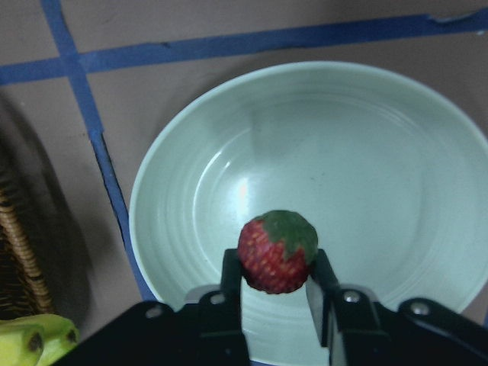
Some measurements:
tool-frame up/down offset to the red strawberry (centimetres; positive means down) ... -2
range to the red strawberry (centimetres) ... 13
